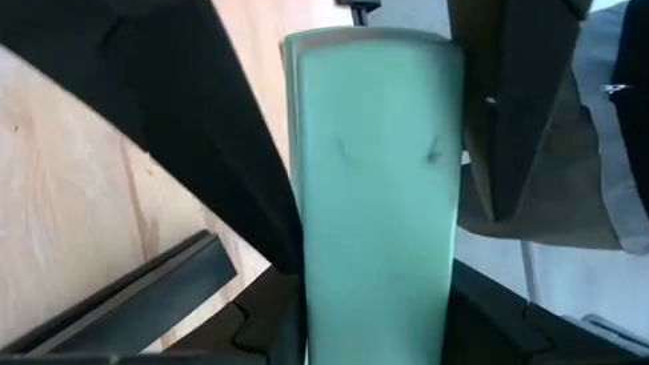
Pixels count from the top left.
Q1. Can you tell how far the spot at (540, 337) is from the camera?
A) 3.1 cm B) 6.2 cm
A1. B)

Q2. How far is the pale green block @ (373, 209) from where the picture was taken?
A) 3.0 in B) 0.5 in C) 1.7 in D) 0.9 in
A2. A)

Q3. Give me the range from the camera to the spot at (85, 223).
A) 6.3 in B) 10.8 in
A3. B)

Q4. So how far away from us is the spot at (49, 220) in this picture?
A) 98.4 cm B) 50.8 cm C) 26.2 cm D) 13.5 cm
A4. C)

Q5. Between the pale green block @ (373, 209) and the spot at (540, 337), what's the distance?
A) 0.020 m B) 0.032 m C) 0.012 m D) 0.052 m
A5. B)

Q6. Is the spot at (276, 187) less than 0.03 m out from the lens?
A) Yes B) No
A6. B)

